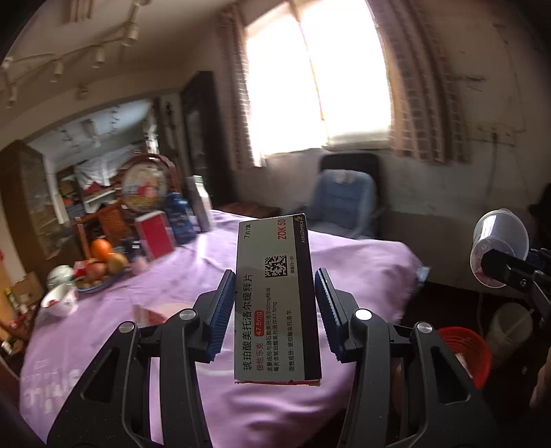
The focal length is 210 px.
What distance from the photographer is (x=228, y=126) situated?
1478mm

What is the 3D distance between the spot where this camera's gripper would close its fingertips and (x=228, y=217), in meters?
0.734

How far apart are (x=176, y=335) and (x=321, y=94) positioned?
134.8 cm

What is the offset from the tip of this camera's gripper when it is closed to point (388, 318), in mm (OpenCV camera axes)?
(169, 112, 132)

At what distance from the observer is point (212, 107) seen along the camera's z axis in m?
1.734

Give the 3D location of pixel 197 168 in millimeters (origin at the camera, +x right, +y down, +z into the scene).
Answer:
(-863, -579, 2177)

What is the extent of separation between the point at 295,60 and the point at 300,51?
76 millimetres

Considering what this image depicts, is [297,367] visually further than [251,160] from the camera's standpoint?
No

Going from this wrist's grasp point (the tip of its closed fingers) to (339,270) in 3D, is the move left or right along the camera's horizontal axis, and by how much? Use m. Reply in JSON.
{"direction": "right", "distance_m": 0.121}

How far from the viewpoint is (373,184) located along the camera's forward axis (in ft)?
3.215

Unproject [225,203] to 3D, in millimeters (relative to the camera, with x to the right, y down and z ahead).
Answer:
(-484, -163, 2005)

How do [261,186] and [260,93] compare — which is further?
[261,186]

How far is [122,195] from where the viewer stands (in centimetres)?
63.0

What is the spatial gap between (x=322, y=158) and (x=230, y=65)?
1031mm

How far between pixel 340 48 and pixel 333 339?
135.3 cm

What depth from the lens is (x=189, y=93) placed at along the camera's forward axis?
181.9 centimetres

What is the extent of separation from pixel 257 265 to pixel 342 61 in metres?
1.282

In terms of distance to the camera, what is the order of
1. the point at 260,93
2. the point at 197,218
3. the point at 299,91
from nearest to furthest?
the point at 197,218, the point at 299,91, the point at 260,93

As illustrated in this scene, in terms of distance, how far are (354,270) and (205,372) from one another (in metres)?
0.306

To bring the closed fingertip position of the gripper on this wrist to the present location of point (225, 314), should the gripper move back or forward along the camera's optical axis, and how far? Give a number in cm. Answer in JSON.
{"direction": "back", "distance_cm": 3.9}

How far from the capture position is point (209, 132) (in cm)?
178.4

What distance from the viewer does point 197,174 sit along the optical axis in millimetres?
2219

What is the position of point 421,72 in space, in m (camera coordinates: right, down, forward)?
(0.579, -0.592, 0.537)

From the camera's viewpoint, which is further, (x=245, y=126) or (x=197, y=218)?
(x=245, y=126)

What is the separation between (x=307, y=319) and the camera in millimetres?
95

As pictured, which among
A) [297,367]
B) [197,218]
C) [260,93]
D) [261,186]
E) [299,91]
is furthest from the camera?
[261,186]

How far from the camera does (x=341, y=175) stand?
1.112 meters
